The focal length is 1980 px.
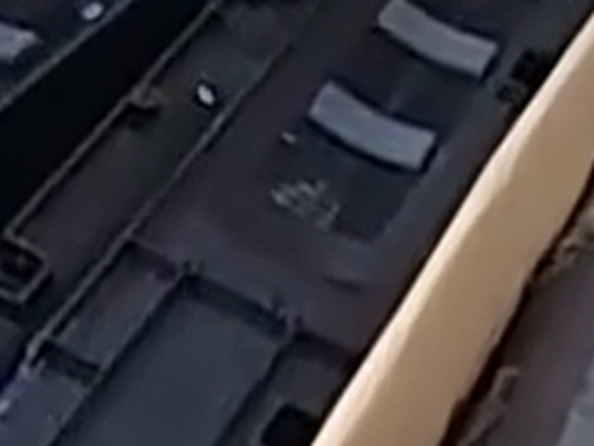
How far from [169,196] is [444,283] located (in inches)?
4.81

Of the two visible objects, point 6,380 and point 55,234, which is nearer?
point 6,380

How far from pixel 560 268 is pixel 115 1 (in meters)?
0.241

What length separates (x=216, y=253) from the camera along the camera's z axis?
0.785 meters

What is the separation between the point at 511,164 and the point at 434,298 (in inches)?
3.10

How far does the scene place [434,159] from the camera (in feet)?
2.817

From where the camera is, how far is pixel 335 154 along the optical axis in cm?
85.0

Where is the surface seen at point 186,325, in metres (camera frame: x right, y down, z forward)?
(-0.042, 0.040, 0.764)

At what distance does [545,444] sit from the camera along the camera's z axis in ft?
2.588

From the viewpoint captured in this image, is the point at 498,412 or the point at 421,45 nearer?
the point at 498,412

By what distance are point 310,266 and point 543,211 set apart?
0.130 meters

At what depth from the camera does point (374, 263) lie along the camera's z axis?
80.8cm

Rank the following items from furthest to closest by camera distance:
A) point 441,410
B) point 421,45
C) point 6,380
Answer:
1. point 421,45
2. point 441,410
3. point 6,380

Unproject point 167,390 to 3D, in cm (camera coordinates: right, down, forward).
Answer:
(-4.9, 6.3, 74.7)

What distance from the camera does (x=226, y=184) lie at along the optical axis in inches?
32.30

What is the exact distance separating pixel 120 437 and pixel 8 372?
0.178ft

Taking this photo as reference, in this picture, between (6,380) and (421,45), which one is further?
(421,45)

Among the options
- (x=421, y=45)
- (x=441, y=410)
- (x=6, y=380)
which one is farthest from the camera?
(x=421, y=45)

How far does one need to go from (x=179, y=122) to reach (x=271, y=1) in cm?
9.1

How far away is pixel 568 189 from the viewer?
2.923 feet

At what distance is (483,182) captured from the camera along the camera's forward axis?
31.12 inches

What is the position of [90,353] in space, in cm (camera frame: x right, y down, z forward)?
(-7.8, 4.9, 75.0)

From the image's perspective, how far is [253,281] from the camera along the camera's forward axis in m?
0.780
